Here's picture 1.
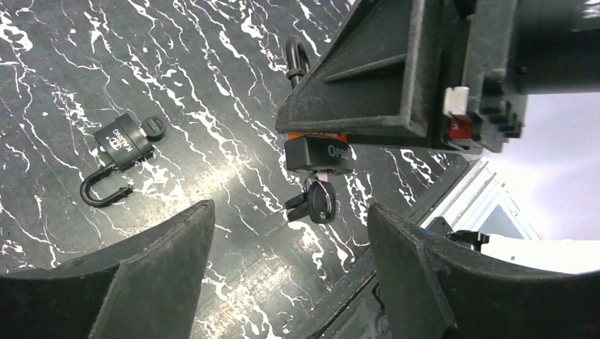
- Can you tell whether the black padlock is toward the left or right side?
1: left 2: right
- 1
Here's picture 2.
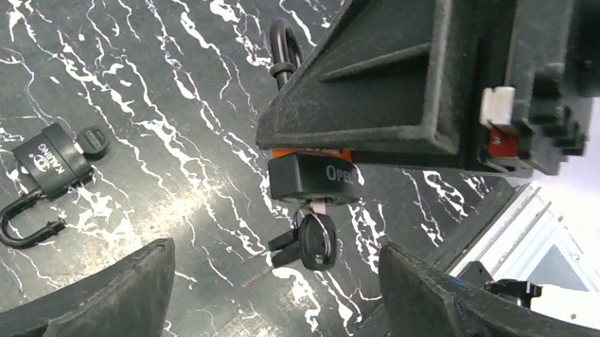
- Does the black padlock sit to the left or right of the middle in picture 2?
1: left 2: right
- 1
